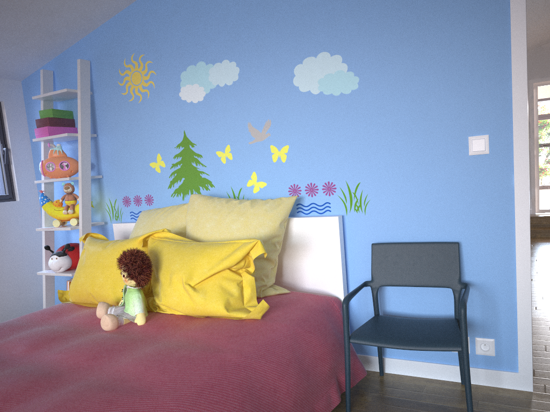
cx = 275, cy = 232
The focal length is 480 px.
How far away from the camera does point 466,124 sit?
2052mm

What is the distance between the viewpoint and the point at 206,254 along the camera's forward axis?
2.02m

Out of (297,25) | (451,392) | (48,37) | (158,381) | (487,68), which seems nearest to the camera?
(158,381)

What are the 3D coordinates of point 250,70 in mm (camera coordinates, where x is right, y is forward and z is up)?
(-132, 2511, 857)

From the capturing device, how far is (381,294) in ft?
7.72

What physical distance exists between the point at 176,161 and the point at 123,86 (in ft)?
1.99

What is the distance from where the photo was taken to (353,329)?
245 centimetres

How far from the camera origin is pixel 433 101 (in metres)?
2.10

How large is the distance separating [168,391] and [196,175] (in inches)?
63.4

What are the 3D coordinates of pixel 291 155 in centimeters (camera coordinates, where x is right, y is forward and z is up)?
(9, 247, 40)

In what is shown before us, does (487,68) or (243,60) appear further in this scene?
(243,60)

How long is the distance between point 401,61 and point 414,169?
49cm

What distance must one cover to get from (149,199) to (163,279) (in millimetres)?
1055

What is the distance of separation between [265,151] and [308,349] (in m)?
1.11

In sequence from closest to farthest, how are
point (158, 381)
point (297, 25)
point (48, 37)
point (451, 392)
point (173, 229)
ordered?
point (158, 381) < point (451, 392) < point (297, 25) < point (173, 229) < point (48, 37)

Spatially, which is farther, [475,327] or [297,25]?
[297,25]

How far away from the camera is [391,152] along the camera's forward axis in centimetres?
222

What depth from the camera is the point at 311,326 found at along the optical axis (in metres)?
2.03

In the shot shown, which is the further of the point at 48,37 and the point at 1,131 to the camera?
the point at 1,131

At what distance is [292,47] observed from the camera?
2378 millimetres

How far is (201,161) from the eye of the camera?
2.75 metres

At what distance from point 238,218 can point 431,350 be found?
1.05 meters

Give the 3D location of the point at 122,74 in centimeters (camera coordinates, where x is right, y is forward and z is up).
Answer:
(-94, 294, 97)
